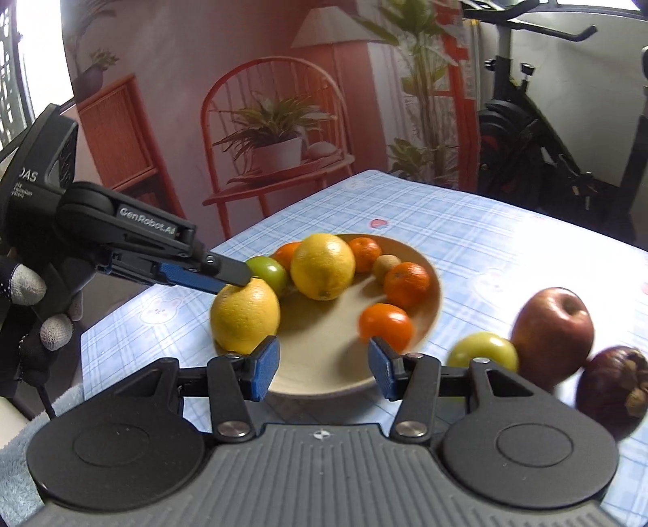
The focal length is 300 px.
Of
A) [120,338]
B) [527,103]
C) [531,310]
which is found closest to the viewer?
[531,310]

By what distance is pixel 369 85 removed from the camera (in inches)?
30.07

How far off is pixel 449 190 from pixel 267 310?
1.203 ft

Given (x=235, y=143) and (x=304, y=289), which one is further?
(x=235, y=143)

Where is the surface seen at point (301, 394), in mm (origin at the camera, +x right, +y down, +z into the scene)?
(-12, 75, 171)

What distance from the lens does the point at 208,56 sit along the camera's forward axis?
1.987ft

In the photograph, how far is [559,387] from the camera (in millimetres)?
148

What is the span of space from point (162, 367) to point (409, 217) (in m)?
0.36

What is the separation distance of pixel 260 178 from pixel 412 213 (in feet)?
1.81

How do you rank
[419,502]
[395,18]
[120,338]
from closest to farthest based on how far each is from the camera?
[419,502] → [120,338] → [395,18]

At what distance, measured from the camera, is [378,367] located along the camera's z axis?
4.31 inches

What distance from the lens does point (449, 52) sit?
744mm

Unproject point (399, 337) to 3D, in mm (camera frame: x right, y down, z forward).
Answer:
(51, 46, 192)

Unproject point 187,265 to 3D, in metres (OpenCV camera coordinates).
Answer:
(-0.086, -0.002, 0.180)

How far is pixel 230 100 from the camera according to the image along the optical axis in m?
0.69

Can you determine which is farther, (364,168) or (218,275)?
(364,168)

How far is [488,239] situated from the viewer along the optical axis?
30.6 centimetres

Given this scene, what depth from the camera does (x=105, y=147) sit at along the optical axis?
0.63 metres

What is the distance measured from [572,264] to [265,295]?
306 mm

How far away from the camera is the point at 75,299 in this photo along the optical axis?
0.15m

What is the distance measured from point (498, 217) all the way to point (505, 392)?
341 mm

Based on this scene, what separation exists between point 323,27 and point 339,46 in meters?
0.07

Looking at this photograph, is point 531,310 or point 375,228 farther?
point 375,228
